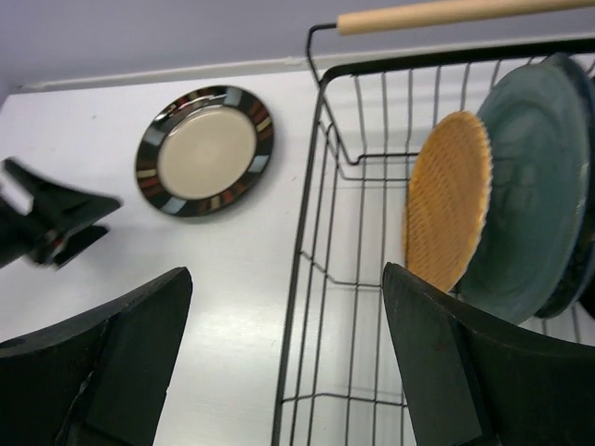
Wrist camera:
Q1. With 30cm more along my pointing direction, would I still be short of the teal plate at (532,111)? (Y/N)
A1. N

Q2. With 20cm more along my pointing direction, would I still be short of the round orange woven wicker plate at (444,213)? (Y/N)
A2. N

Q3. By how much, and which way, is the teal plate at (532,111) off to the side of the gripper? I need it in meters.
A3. 0.187m to the right

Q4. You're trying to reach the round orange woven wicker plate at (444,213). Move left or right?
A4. right

